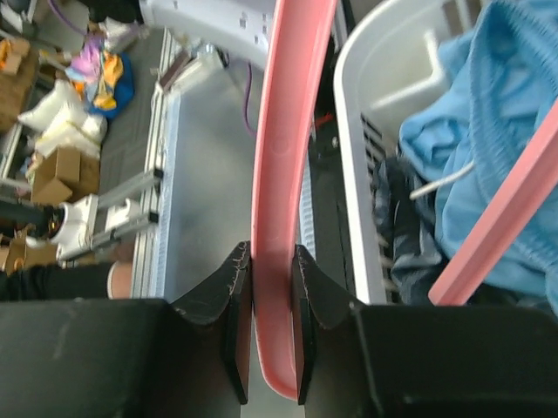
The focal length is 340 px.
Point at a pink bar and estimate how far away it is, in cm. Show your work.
Pixel: (532, 180)
Endpoints: (492, 200), (527, 223)
Span in the image = sqrt((527 - 492)^2 + (223 - 200)^2) = 42 px
True span ≈ 1.5 cm
Distance = focal length * true span / span in the image = 340 * 1.5 / 42 = 12.1 cm
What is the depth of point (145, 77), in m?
2.734
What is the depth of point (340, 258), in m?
0.486
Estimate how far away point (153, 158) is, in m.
0.881
